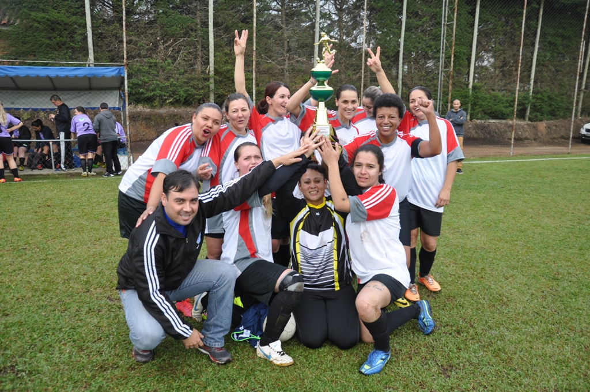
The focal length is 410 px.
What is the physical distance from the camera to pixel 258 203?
2.92 meters

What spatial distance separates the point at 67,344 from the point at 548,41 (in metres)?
22.6

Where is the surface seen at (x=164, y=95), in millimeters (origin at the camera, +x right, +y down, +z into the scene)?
(-4011, -3090, 12688)

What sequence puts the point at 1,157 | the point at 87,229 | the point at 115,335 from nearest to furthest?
the point at 115,335 → the point at 87,229 → the point at 1,157

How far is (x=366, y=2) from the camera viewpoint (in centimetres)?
1195

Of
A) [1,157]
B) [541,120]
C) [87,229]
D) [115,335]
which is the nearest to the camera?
[115,335]

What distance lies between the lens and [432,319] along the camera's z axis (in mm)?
3256

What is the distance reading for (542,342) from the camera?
291 cm

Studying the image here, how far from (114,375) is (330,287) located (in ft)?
5.01

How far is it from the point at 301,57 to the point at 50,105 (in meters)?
7.64

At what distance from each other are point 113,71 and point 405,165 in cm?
870

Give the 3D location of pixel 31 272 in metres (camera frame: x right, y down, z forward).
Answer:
(-2.53, 0.73, 3.96)

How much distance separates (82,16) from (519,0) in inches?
727

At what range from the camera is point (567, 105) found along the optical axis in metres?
19.4

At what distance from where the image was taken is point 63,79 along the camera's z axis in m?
11.0

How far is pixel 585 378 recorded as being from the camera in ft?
8.29

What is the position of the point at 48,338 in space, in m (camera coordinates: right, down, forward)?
(-1.71, 0.99, 2.86)

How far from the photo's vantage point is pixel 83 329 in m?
3.01

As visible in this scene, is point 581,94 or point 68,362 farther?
point 581,94

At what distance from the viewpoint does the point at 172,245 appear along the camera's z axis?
256 cm

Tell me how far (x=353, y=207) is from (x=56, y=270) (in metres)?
3.10

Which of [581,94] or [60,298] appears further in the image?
[581,94]

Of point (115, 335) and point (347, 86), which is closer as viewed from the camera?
point (115, 335)
